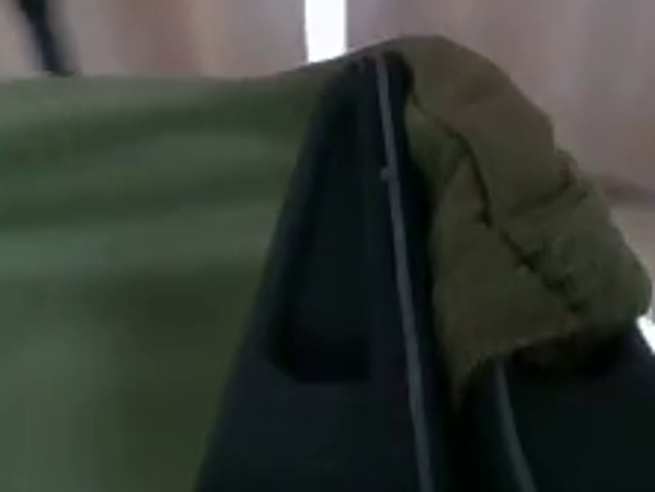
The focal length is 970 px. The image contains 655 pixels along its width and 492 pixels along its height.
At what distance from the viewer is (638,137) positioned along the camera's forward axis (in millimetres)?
931

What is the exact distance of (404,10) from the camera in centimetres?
79.3

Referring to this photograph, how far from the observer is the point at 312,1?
0.760 metres

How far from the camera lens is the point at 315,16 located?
0.772 m

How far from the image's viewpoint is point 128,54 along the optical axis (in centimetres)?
85.5
